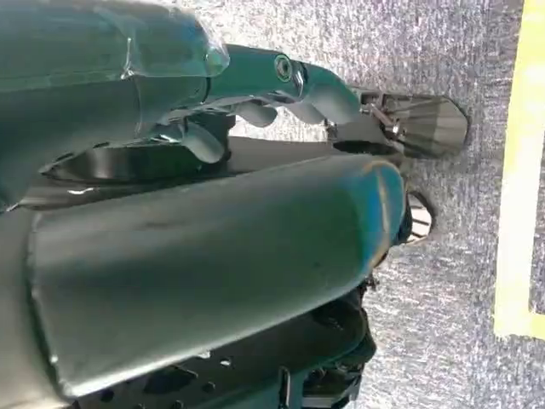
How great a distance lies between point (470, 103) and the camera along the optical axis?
1.776 feet

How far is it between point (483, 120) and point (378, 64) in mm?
184

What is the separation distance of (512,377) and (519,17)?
540 millimetres

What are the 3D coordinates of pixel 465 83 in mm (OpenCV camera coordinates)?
(282, -178, 540)

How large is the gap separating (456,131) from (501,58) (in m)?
0.110

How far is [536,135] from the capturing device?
1.661 feet

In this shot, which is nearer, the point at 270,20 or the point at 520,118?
the point at 520,118

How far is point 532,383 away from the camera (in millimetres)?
573

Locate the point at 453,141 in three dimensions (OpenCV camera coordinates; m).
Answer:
(0.274, -0.095, 0.560)

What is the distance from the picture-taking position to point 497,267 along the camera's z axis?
1.857 feet

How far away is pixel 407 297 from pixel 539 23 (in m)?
0.456

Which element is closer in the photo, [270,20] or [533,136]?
[533,136]

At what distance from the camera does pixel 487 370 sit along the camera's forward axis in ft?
1.996

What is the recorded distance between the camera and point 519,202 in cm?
53.1

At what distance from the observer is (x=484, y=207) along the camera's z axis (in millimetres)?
559

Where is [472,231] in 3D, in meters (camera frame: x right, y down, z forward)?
(0.312, 0.042, 0.576)

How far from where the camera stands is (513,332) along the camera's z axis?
1.878 ft

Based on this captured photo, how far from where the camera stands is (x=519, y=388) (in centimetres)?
58.7

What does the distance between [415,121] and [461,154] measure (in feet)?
0.278

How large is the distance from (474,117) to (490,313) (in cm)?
30.9
